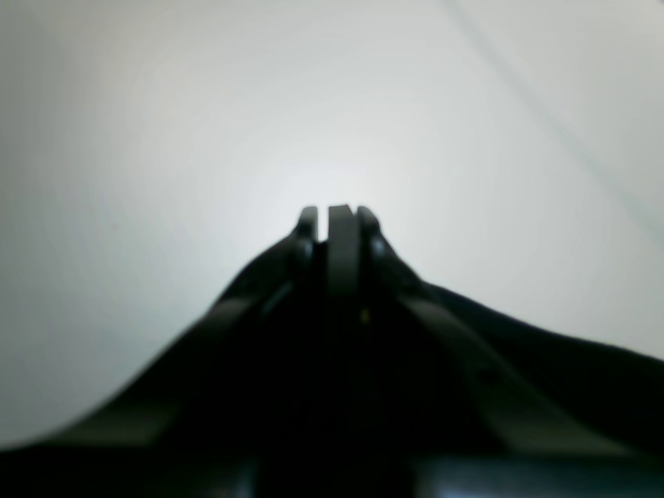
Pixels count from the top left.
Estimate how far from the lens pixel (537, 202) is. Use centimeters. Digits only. 24.8
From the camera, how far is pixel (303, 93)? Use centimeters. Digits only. 24.6
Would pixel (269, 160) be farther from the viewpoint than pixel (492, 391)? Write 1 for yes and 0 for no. 1
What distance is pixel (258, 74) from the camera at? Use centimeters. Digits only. 24.5
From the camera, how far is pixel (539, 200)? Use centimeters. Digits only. 24.9
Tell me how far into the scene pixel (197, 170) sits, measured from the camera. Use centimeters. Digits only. 21.2
